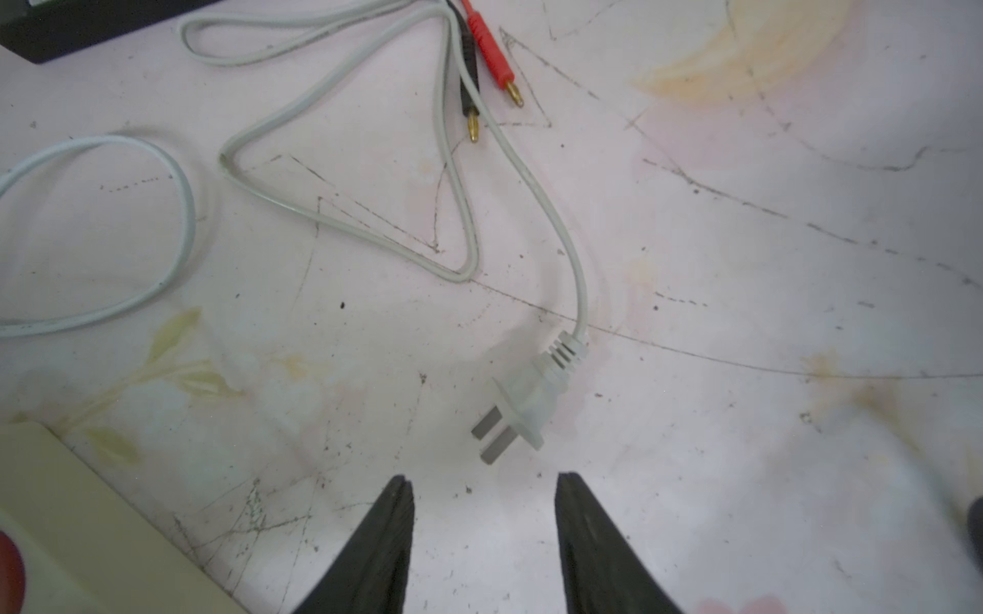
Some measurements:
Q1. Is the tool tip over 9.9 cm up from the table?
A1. Nope

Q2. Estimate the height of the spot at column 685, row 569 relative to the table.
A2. 0.0 cm

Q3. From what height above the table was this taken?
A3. 14.4 cm

